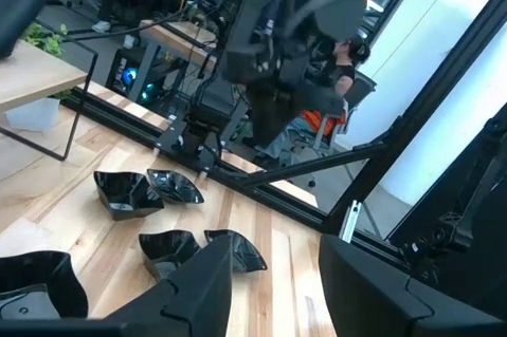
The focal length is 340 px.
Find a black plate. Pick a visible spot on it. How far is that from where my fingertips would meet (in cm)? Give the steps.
Where the fingertips would meet: pixel (278, 253), depth ≈ 11.0 cm
Black plate: pixel (128, 195), depth ≈ 53.1 cm
Ahead = object depth − fingertip depth = 53.1 − 11.0 = 42.1 cm
Right of the fingertips ≈ -19.3 cm
Down from the fingertips ≈ -1.6 cm
Straight-line distance = √(ahead² + right² + down²) = √(42.1² + (-19.3)² + (-1.6)²) = 46.3 cm
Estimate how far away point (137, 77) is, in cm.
212.5
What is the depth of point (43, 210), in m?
0.443
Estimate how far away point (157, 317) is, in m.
0.058
